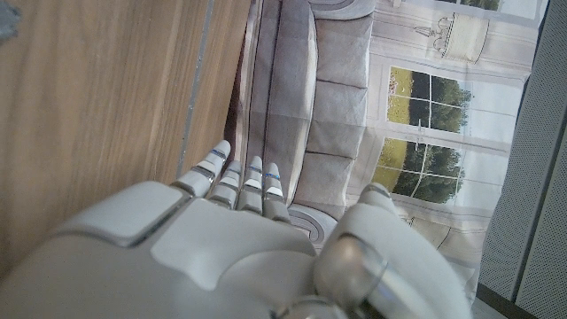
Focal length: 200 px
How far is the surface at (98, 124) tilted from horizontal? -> 0°
